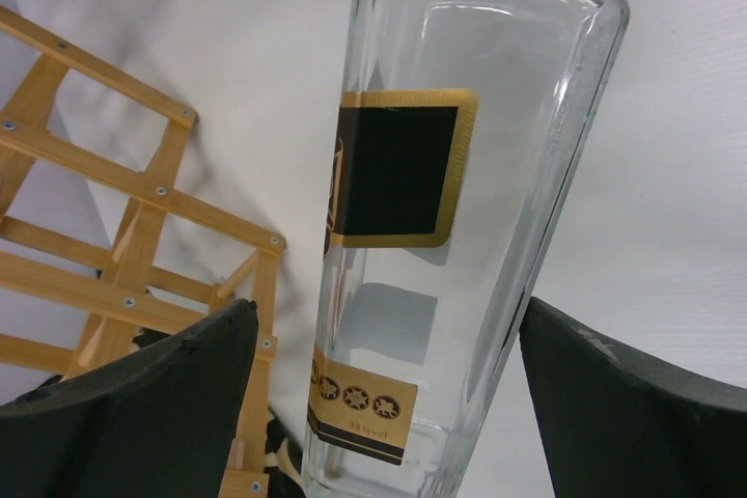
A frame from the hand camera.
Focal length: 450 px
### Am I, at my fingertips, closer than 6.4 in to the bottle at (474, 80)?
yes

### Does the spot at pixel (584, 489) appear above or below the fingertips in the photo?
below

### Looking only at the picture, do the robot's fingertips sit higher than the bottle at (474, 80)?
no

